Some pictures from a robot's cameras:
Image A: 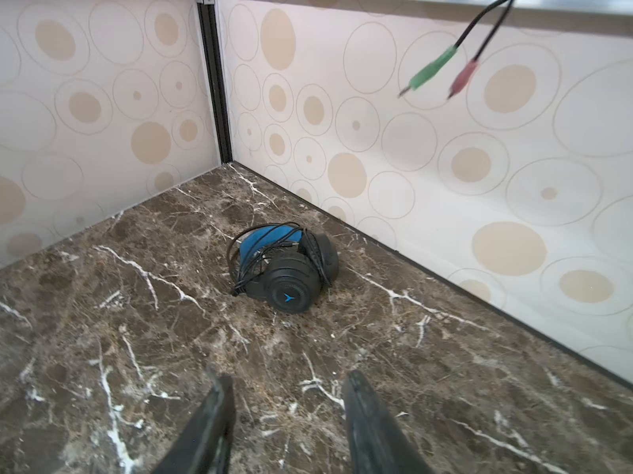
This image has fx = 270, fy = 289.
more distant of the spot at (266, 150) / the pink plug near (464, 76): The spot at (266, 150)
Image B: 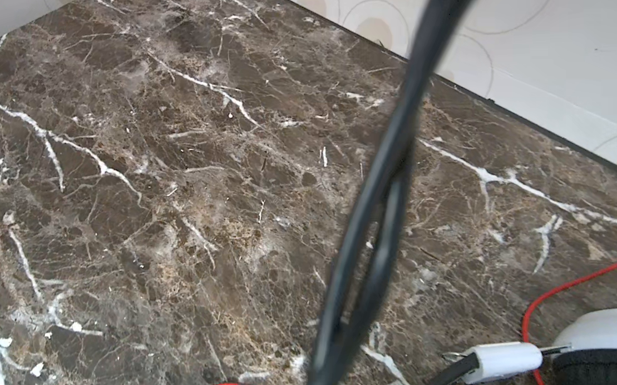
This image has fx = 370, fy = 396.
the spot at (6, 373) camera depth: 24.8cm
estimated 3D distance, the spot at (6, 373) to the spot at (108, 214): 14.9cm
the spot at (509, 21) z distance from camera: 47.2cm
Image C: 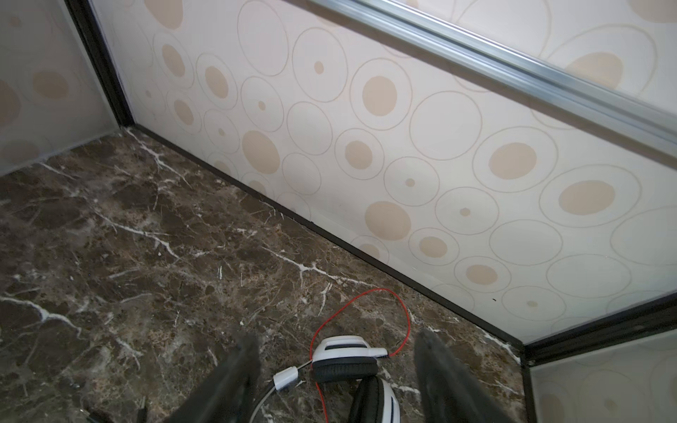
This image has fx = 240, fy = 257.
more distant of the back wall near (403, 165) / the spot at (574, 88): The back wall near (403, 165)
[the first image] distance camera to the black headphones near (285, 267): 41.8cm
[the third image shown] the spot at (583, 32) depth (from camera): 25.7cm
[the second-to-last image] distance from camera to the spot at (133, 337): 28.1cm
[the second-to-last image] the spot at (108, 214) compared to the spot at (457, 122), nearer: The spot at (108, 214)
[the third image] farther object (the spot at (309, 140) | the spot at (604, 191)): The spot at (309, 140)
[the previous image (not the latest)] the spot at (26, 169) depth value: 35.0cm
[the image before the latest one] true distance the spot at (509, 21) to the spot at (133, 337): 49.4cm
